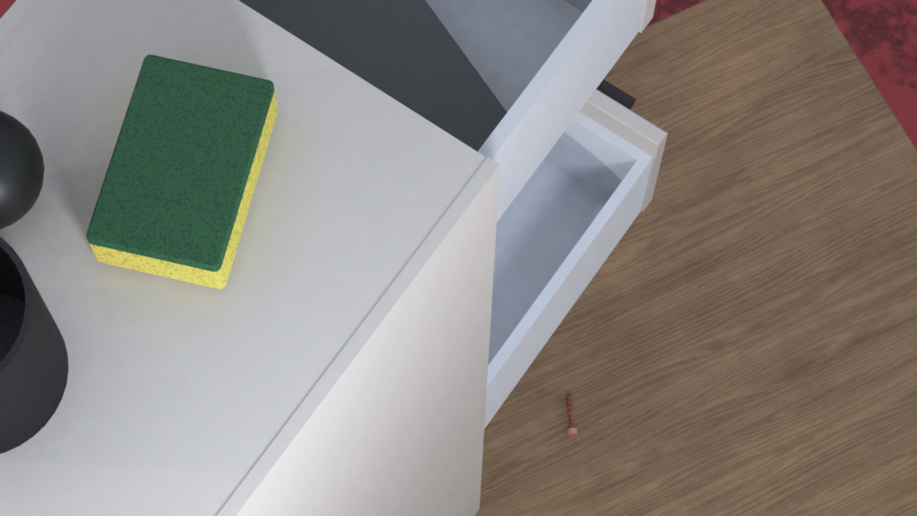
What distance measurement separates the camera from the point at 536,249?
58.49 inches

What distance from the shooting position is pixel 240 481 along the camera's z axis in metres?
0.891

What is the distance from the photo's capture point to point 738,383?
1.594m

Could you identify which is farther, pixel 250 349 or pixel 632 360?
pixel 632 360

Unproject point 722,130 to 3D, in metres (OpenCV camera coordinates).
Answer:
(0.221, -0.107, 1.675)

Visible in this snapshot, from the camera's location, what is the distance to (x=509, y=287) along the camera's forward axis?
1474 mm

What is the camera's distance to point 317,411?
35.68 inches

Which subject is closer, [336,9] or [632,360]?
[336,9]

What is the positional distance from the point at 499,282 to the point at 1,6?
132.3cm

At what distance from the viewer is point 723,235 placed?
1641 mm

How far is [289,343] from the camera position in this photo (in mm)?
914

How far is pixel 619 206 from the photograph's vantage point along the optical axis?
140.1cm

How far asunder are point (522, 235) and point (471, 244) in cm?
49.9

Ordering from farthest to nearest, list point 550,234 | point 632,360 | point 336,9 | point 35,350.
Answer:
1. point 632,360
2. point 550,234
3. point 336,9
4. point 35,350

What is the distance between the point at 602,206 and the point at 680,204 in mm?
170

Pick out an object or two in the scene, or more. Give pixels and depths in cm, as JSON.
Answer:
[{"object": "bolt", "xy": [570, 416], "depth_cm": 157.8}]

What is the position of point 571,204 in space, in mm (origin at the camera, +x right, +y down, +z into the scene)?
(84, -40, 1499)

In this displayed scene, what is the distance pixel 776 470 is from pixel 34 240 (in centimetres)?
79.6
